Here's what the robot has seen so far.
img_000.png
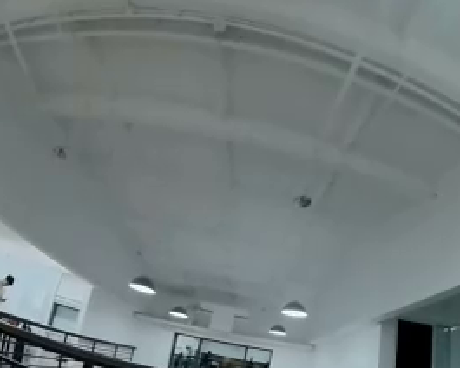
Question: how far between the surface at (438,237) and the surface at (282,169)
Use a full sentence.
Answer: The estimated distance from the surface at (282,169) to the surface at (438,237) is 2.28 m.

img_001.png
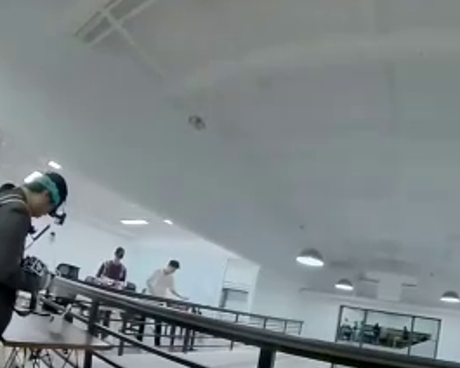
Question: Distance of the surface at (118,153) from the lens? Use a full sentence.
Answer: The range from the camera to the surface at (118,153) is 3.67 m.

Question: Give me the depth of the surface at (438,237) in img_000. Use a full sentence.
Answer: As far as I can tell, the surface at (438,237) in img_000 is 2.49 m from the camera.

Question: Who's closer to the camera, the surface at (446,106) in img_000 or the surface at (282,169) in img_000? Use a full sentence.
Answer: Comparing the surface at (446,106) in img_000 with the surface at (282,169) in img_000, the nearer to the camera is the surface at (446,106) in img_000.

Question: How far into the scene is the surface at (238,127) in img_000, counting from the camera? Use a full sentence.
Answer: From the lens, the surface at (238,127) in img_000 is about 3.40 m away.

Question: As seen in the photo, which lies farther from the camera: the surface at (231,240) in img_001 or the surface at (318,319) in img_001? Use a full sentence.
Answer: Of the surface at (231,240) in img_001 and the surface at (318,319) in img_001, the more remote from the camera is the surface at (318,319) in img_001.

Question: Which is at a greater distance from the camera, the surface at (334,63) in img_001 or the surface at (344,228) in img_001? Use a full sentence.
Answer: As for the surface at (334,63) in img_001 and the surface at (344,228) in img_001, the farther away is the surface at (344,228) in img_001.

